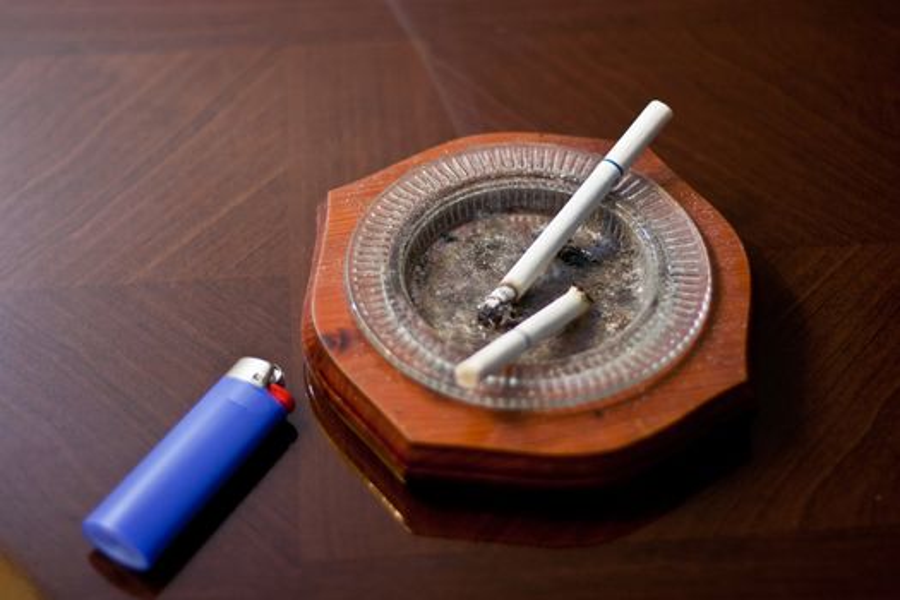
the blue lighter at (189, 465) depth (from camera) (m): 0.503
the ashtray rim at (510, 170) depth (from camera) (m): 0.567
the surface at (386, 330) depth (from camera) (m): 0.519
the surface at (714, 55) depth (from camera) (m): 0.649
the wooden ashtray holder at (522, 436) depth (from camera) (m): 0.497
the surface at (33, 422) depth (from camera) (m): 0.536
